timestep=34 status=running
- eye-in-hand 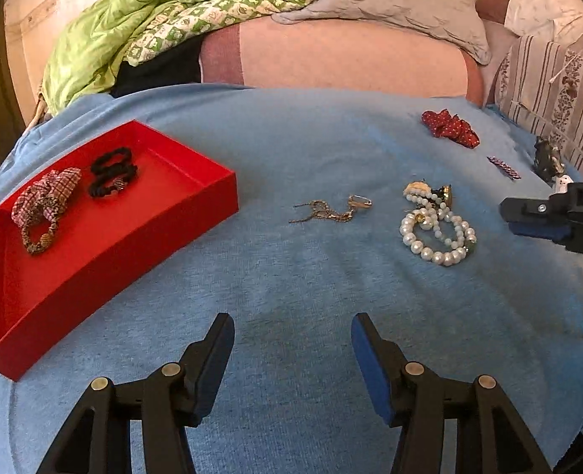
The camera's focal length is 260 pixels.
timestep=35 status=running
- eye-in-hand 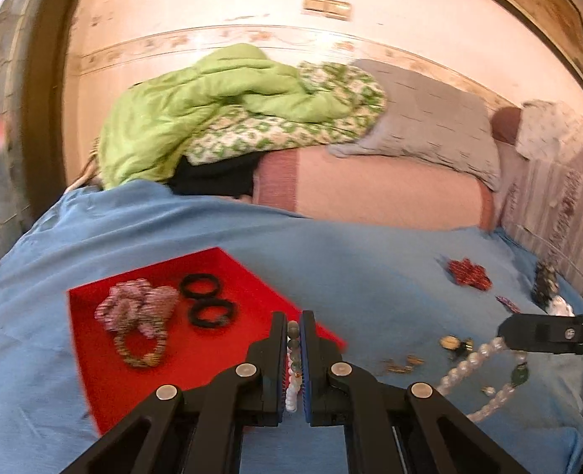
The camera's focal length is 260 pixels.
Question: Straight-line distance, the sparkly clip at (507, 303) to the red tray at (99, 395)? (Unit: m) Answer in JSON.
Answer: {"answer_m": 0.637}

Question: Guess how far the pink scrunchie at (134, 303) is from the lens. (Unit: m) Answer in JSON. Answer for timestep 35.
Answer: {"answer_m": 0.242}

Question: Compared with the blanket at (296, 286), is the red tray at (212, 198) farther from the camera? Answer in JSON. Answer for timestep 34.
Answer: {"answer": true}

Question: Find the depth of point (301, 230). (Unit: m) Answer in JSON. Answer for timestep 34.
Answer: {"answer_m": 0.187}

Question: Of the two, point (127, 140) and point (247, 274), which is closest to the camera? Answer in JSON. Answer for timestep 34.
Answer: {"answer": "point (247, 274)"}

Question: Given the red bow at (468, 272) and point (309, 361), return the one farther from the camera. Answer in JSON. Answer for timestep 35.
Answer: {"answer": "red bow at (468, 272)"}

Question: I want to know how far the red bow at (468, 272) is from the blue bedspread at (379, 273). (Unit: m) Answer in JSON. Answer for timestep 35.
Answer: {"answer_m": 0.190}

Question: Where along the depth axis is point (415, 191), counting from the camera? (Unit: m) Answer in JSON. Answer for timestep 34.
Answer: {"answer_m": 0.222}

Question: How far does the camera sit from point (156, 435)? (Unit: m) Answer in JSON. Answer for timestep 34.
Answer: {"answer_m": 0.043}

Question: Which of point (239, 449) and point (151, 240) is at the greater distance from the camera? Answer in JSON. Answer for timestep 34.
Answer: {"answer": "point (151, 240)"}

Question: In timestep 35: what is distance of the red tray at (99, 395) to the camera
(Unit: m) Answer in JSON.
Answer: {"answer_m": 0.154}

